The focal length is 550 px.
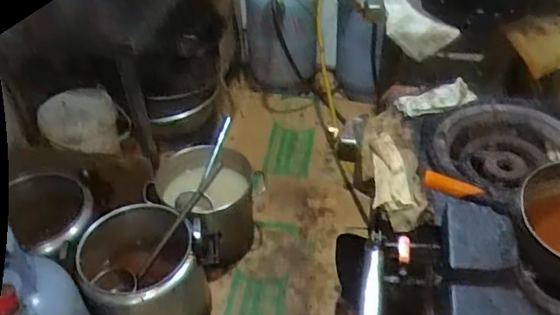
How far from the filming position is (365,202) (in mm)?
1905

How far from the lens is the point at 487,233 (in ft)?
3.058

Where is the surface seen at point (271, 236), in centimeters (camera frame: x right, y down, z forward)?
(-3.2, 30.4, 212.6)

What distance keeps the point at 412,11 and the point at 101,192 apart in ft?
3.898

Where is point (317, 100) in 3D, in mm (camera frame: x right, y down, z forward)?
(177, -266, 2606)

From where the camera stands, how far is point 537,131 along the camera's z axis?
1352 mm

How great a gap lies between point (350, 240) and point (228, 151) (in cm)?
53.4

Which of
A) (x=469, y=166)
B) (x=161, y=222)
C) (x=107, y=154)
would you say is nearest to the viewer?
(x=469, y=166)

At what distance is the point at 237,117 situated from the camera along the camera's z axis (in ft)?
8.426

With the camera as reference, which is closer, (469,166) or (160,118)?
(469,166)

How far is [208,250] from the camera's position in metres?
1.570

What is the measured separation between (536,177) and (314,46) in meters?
1.746

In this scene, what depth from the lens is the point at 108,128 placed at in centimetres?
189.8

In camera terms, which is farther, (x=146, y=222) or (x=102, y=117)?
(x=102, y=117)

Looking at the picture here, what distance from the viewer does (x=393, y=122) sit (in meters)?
1.383

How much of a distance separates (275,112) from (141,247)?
1.106 metres

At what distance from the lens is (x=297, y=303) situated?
5.798 feet

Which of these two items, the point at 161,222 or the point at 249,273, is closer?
the point at 161,222

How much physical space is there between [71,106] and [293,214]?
85.7cm

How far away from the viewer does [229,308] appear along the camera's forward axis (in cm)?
177.7

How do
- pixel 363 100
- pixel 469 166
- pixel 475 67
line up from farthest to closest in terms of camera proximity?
pixel 363 100 > pixel 475 67 > pixel 469 166

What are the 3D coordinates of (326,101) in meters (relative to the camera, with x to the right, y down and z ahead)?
(0.222, -0.268, 2.660)

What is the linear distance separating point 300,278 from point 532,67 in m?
1.027
